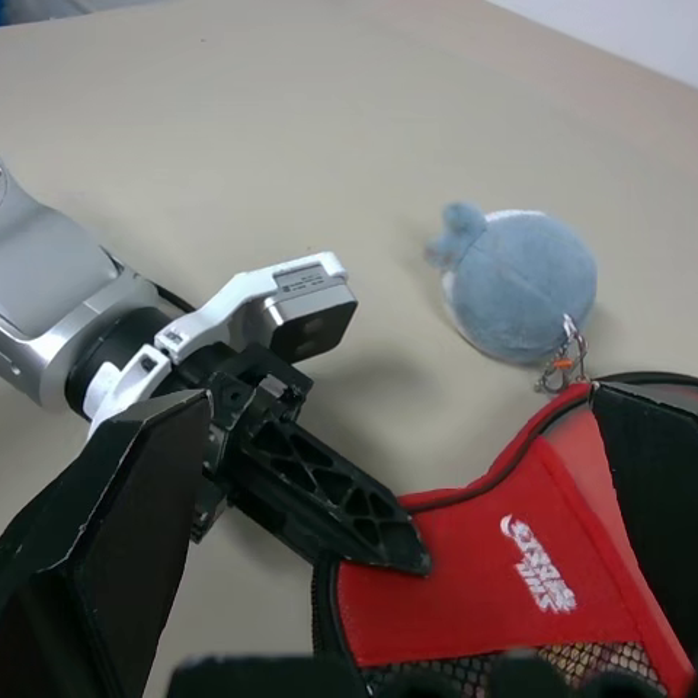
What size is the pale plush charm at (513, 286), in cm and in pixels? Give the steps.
Real size ≈ 7.4 cm
Opposite edges: (443, 279), (595, 296)
Size in the image = √((595 − 443)² + (296 − 279)²) = 153 px
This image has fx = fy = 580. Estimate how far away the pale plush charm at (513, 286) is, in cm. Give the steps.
Distance from the camera = focal length × real size / size in the image = 580 × 7.4 / 153 = 28.1 cm
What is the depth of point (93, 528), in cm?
6.1
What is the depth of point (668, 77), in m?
0.59
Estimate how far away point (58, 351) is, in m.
0.18
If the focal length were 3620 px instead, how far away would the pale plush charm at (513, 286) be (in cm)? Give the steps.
Distance from the camera = focal length × real size / size in the image = 3620 × 7.4 / 153 = 175.1 cm
